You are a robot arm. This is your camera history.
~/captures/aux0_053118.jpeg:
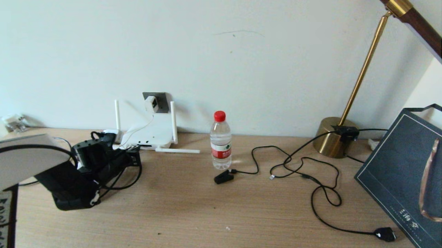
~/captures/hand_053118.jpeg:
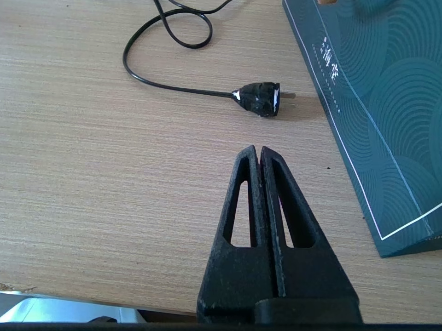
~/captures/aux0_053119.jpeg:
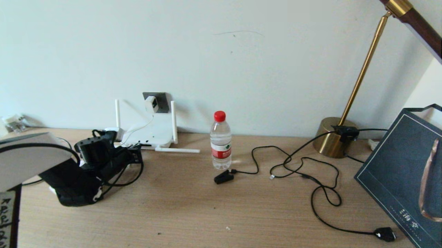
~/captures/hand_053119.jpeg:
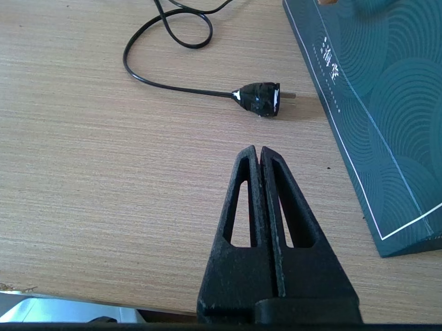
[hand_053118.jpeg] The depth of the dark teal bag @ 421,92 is 0.153 metres.
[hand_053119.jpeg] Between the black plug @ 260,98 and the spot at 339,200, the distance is 0.108 metres.
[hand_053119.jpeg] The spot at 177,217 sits 0.231 metres from the camera.
